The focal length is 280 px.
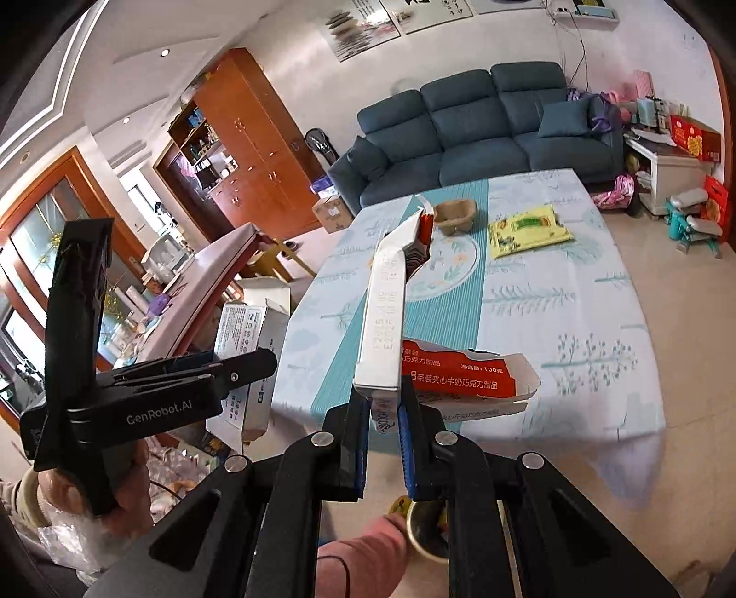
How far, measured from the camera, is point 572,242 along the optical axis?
397 mm

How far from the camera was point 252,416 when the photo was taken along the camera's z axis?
17.0cm

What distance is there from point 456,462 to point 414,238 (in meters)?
0.10

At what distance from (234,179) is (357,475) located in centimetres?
343.7

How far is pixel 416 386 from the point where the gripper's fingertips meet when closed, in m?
0.02

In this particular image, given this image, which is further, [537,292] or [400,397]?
[537,292]

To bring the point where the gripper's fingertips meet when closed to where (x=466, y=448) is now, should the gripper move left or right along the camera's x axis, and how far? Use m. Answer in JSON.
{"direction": "right", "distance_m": 0.025}

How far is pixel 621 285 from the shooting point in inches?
11.82

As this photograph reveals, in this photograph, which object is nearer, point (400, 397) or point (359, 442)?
point (359, 442)

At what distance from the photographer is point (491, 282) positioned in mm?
427

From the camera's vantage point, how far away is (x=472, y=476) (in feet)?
0.21

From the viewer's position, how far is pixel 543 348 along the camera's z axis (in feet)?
1.02

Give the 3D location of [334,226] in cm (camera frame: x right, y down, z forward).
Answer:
(-42.5, -85.5, 258.4)

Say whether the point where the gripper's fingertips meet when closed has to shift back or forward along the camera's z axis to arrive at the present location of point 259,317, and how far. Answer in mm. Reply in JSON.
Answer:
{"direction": "forward", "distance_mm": 54}

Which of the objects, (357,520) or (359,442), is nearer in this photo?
(359,442)

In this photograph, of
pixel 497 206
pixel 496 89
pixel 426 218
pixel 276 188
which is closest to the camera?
pixel 426 218

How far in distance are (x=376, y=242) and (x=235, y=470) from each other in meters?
0.66

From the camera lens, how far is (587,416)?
0.23m

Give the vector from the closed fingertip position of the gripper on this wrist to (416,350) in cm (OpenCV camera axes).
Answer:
(2.0, -1.7, 2.8)

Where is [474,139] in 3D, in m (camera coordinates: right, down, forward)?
(0.745, -1.370, 1.795)

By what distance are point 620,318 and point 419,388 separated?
0.33m

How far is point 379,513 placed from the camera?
0.84 metres

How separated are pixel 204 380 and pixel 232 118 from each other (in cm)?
309.2

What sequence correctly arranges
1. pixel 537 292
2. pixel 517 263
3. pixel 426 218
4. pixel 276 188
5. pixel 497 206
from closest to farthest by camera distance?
1. pixel 426 218
2. pixel 537 292
3. pixel 517 263
4. pixel 497 206
5. pixel 276 188

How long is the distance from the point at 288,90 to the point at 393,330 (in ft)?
10.22

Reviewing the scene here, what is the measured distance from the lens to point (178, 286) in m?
1.31

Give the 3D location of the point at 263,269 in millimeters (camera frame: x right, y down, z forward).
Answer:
(-792, -319, 1814)
